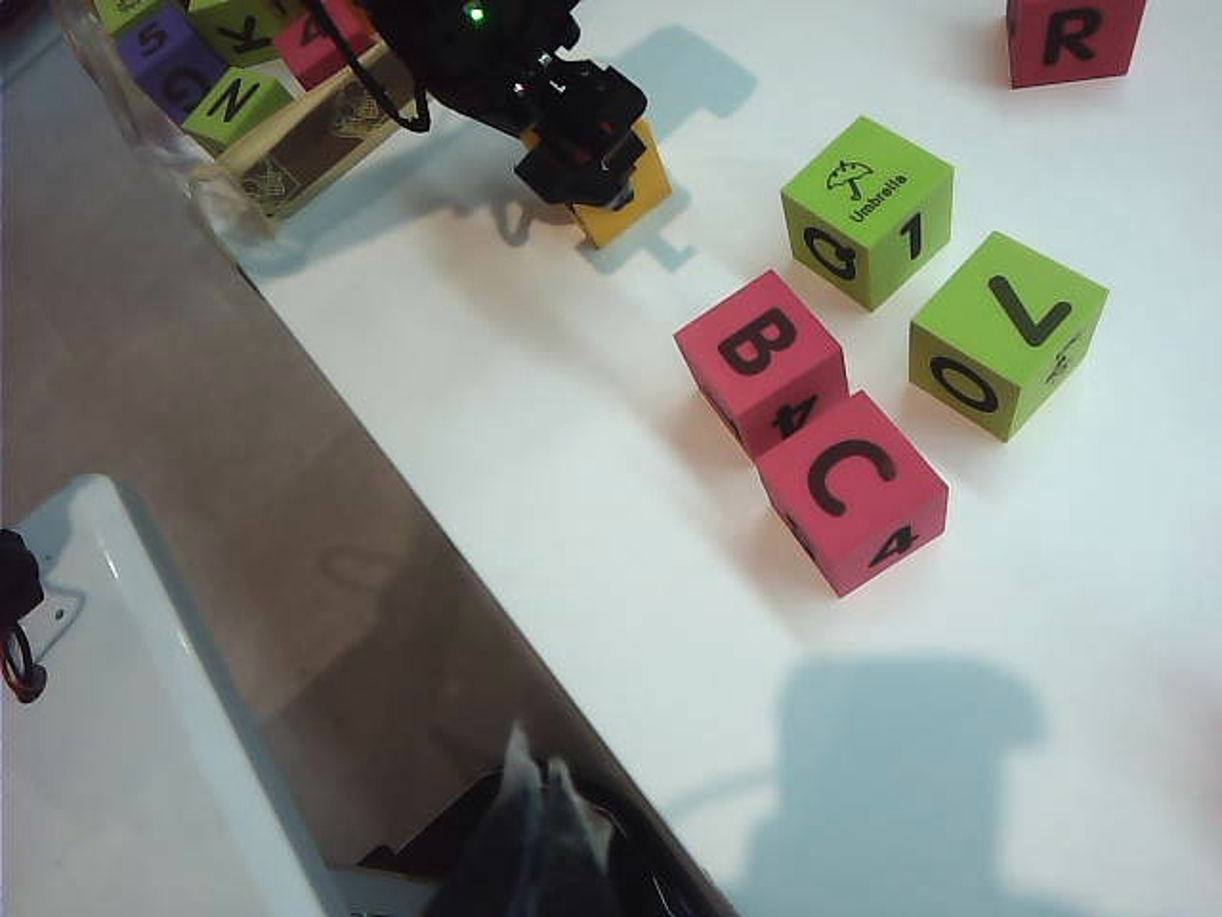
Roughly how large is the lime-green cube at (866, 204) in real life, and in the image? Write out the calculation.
True size ~ 6.8 cm
Endpoints: (819, 157), (924, 263)
Size in the image = sqrt((924 - 819)**2 + (263 - 157)**2) = 149 px
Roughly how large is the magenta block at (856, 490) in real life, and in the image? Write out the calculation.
True size ~ 6.5 cm
Endpoints: (810, 427), (904, 556)
Size in the image = sqrt((904 - 810)**2 + (556 - 427)**2) = 160 px
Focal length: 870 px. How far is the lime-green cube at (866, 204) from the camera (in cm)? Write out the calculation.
Distance from the camera = focal length * true size / size in the image = 870 * 6.8 / 149 = 39.7 cm
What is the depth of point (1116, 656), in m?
0.32
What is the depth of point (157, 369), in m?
1.68
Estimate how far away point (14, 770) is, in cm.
44.6
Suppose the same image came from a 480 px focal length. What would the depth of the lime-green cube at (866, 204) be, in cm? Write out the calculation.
Distance from the camera = focal length * true size / size in the image = 480 * 6.8 / 149 = 21.9 cm
